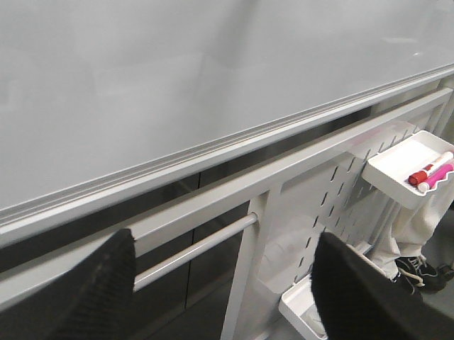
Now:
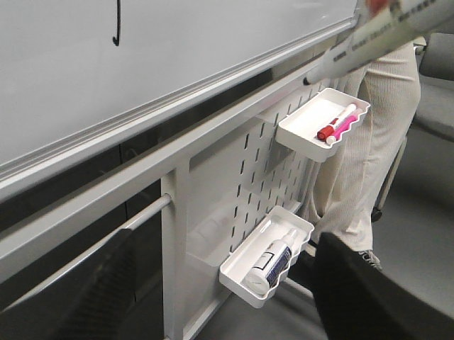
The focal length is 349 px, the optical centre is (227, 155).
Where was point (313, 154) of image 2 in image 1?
[403, 199]
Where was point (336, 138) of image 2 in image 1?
[430, 186]
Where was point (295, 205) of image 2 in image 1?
[366, 246]
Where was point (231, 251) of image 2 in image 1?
[295, 281]
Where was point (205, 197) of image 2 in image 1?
[285, 222]
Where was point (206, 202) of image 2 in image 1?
[284, 227]
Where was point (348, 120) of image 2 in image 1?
[444, 168]
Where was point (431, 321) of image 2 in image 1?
on the gripper
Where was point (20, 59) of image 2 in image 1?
[176, 75]
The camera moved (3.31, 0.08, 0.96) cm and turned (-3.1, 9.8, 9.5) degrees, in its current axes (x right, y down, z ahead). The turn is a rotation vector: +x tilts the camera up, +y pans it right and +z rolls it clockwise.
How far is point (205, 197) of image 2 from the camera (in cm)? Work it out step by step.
Same point in image 1: (285, 222)
Lens distortion: small
With the camera's turn undone = (285, 222) rotated by (3.1, -9.8, -9.5) degrees = (233, 196)
Shift in x = 233 - 205 = 28 px
Pixels from centre = 233 - 227 = 6 px
Depth = (focal length × move right - pixels from centre × move ahead) / shift = (349 × 3.31 - 6 × 0.96) / 28 = (1155.19 - 5.76) / 28 = 1149.43 / 28 = 41.1 cm
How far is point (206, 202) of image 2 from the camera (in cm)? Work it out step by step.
Same point in image 1: (284, 227)
Lens distortion: small
With the camera's turn undone = (284, 227) rotated by (3.1, -9.8, -9.5) degrees = (233, 201)
Shift in x = 233 - 206 = 27 px
Pixels from centre = 233 - 227 = 6 px
Depth = (focal length × move right - pixels from centre × move ahead) / shift = (349 × 3.31 - 6 × 0.96) / 27 = (1155.19 - 5.76) / 27 = 1149.43 / 27 = 42.6 cm
